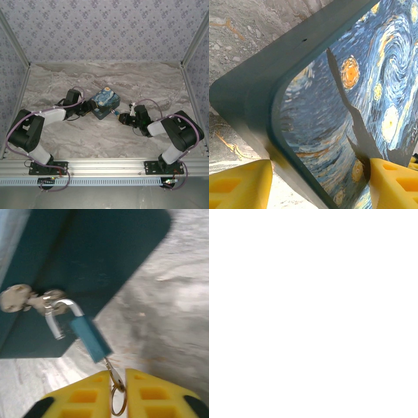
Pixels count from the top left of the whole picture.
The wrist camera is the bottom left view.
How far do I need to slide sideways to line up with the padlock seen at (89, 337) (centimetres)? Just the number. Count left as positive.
+1.5
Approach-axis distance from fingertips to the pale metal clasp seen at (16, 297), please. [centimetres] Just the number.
1.9
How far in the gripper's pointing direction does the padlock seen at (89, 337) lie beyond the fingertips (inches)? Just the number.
0.2
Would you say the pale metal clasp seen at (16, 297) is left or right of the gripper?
left
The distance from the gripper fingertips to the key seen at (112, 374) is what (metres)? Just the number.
0.006
